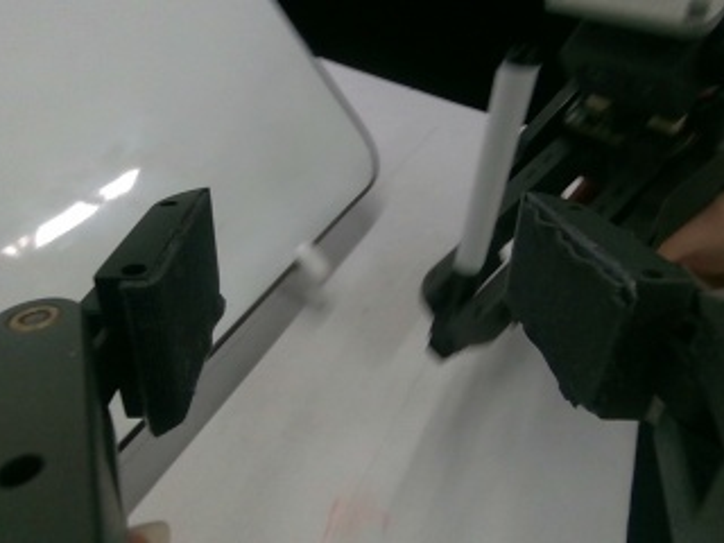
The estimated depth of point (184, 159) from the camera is 236 mm.
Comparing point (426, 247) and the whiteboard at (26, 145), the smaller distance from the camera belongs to the whiteboard at (26, 145).
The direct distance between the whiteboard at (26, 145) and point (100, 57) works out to 60 mm.
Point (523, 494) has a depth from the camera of 228 mm.
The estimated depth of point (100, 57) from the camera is 220 mm.
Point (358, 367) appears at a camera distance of 263 mm.
